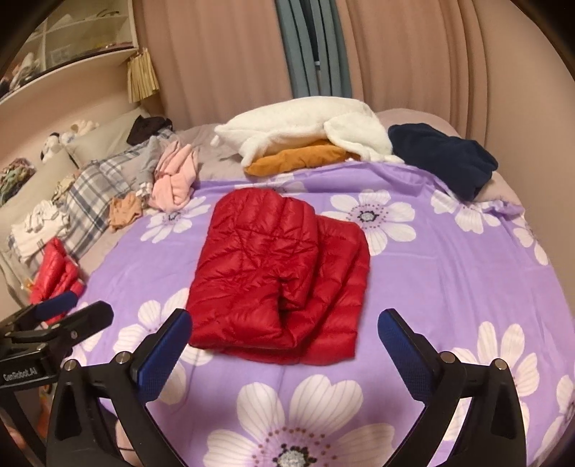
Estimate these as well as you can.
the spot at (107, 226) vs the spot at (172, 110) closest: spot at (107, 226)
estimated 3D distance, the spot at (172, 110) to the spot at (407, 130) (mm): 1592
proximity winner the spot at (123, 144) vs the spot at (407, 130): spot at (407, 130)
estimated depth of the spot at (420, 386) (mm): 62
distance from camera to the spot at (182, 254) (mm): 502
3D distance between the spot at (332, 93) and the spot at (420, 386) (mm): 1624
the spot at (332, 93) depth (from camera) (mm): 1228
